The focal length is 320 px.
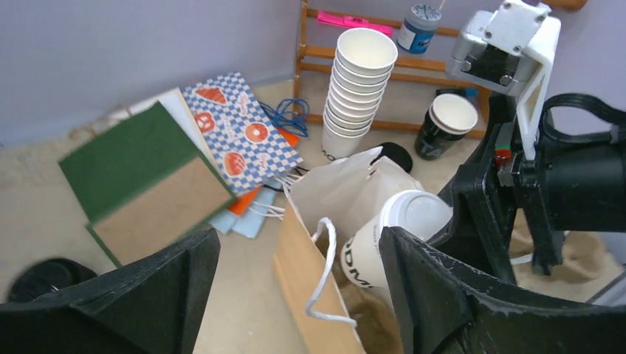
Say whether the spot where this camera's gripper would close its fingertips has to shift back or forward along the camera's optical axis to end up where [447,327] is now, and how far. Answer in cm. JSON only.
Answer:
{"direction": "back", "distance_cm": 6.7}

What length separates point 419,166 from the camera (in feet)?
2.242

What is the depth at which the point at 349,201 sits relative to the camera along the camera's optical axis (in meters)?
0.423

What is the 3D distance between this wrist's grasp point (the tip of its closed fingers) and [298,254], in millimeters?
227

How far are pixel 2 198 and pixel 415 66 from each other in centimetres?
76.1

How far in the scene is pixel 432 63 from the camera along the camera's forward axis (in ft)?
2.019

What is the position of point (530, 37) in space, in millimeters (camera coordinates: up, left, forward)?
(65, -96, 142)

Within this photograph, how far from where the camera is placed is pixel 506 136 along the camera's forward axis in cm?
17.2

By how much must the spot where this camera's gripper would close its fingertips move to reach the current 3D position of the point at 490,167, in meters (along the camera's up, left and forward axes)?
(0.032, -0.097, 0.015)

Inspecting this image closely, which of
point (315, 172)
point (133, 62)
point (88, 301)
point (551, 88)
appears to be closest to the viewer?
point (88, 301)

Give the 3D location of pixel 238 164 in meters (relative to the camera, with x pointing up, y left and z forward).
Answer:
(0.028, 0.144, 0.580)

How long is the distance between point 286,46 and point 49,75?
45.0cm

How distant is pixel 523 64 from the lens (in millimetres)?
147

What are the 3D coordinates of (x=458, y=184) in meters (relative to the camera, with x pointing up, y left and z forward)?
(-0.002, -0.073, 0.164)

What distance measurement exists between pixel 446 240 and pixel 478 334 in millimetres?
141

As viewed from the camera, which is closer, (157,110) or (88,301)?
(88,301)

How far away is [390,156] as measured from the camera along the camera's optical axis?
0.639m

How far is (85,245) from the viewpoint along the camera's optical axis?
1.655 ft

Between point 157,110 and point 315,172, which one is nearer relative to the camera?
point 315,172

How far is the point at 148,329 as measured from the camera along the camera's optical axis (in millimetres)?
86

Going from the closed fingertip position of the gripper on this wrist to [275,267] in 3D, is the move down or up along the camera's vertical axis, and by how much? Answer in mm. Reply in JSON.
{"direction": "down", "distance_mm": 113}

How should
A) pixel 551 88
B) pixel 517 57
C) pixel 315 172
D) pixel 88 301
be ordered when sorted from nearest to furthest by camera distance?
pixel 88 301
pixel 517 57
pixel 315 172
pixel 551 88

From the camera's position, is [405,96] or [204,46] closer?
[204,46]

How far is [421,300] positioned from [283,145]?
0.523 m

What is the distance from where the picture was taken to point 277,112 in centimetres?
65.8

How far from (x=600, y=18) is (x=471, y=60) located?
63.7 centimetres

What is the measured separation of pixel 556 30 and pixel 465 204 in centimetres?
9.4
